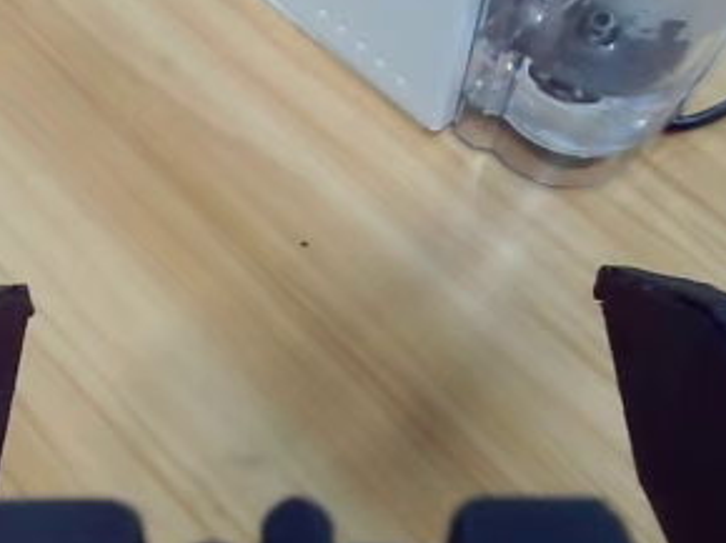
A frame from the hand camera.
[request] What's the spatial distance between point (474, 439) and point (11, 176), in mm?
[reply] 224 millimetres.
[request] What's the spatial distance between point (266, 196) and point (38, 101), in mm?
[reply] 116 millimetres.
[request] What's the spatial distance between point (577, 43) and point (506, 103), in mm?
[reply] 46 millimetres.
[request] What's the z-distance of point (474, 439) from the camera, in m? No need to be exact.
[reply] 0.28 metres.
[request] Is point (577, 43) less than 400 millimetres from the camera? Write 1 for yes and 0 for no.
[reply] 1
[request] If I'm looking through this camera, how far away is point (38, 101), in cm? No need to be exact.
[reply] 33 centimetres.
